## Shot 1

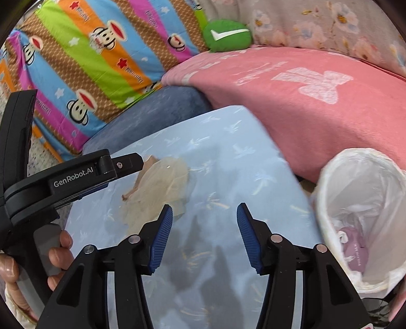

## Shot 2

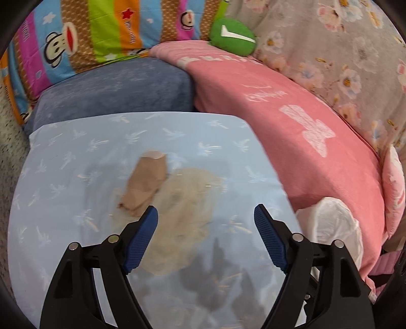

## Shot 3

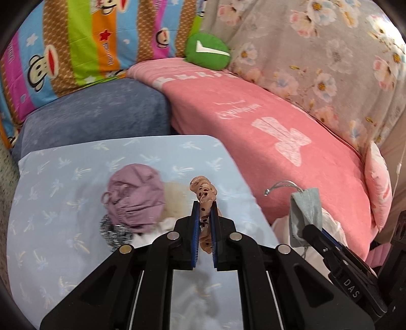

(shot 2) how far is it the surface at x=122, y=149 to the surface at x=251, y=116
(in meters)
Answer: Around 0.378 m.
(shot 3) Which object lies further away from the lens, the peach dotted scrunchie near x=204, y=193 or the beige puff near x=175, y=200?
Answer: The beige puff, I'd say.
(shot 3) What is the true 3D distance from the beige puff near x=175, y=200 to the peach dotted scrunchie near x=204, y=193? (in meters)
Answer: approx 0.129 m
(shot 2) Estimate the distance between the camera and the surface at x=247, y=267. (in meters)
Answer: Roughly 0.205 m.
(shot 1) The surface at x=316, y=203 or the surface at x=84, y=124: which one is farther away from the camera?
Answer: The more distant is the surface at x=84, y=124.
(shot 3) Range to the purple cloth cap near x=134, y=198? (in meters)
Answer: The camera is 0.232 m from the purple cloth cap near x=134, y=198.
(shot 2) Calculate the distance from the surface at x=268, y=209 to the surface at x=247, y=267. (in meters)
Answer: Roughly 0.123 m.
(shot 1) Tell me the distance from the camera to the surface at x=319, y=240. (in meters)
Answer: Approximately 0.151 m.
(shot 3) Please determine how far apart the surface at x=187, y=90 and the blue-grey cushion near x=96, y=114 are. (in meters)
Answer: ~0.386 m
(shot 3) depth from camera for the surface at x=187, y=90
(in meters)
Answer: 0.600 m from the camera.
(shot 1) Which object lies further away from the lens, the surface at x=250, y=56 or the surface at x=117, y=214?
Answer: My answer is the surface at x=250, y=56.
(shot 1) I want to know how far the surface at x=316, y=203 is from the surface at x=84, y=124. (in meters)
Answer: I get 1.109 m.
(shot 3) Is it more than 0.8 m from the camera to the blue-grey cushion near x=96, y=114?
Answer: No
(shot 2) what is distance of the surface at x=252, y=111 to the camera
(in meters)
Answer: The camera is 0.451 m from the surface at x=252, y=111.
